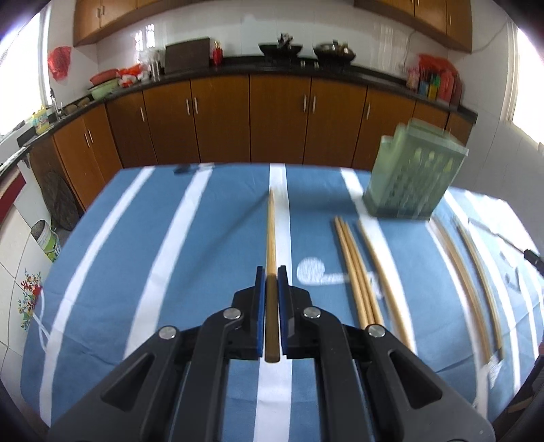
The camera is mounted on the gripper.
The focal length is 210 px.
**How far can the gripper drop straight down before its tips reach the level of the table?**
Approximately 78 millimeters

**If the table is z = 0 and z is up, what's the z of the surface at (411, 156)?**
Approximately 112 millimeters

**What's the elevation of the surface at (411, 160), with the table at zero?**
Approximately 106 millimeters

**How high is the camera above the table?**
Approximately 194 millimeters

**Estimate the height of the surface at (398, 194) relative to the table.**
Approximately 47 millimeters

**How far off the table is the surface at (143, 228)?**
Approximately 0 millimeters

